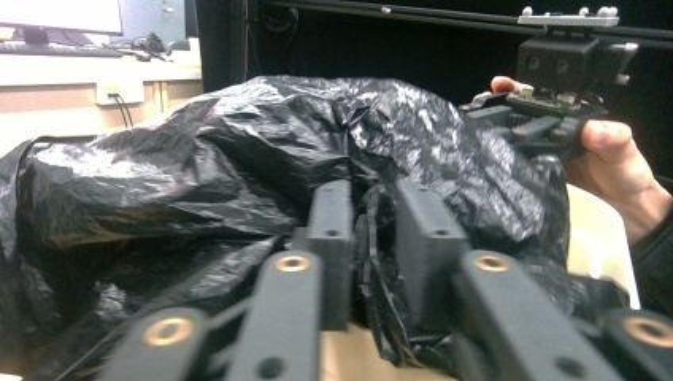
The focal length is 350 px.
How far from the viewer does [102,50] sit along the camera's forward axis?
60.67 inches

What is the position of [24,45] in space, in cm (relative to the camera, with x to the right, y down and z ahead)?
(-125.8, -58.5, 137.8)

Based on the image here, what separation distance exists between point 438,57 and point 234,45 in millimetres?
821

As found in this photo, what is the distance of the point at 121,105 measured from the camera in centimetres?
139.2

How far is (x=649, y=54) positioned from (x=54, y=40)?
6.973 feet

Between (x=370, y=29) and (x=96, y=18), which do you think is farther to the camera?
(x=96, y=18)

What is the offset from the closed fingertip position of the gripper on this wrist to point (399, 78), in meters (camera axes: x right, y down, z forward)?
(0.212, -0.409, 1.120)

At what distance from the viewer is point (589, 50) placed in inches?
8.90

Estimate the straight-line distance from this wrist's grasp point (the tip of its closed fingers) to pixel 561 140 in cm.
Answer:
17.3

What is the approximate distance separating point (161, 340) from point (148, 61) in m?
1.778

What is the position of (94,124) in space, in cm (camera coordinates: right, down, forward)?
(-95.2, -25.9, 133.9)

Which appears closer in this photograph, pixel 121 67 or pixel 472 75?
pixel 472 75

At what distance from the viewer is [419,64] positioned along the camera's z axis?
1.172 meters

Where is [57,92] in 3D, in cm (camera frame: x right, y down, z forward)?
(-99.0, -34.7, 121.0)

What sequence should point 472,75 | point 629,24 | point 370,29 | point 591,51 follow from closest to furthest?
point 591,51 → point 629,24 → point 472,75 → point 370,29

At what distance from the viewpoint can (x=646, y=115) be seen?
35.47 inches

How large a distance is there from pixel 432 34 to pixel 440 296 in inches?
47.05

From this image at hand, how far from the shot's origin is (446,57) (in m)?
1.110

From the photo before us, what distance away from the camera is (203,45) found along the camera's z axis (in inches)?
53.05

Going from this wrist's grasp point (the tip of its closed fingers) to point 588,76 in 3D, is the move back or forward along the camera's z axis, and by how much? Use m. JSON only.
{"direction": "forward", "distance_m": 0.124}

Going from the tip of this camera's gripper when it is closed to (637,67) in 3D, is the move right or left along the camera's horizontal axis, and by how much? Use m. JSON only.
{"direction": "right", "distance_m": 0.760}

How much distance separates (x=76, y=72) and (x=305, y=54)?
84.8 cm

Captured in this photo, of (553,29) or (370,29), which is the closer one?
(553,29)

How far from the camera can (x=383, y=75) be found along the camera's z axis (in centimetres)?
126.6

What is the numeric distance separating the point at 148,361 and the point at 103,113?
1.615 m

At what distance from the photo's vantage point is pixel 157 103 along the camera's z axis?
1.519 meters

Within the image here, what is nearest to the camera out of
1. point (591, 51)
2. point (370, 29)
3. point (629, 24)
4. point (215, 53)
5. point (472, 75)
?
point (591, 51)
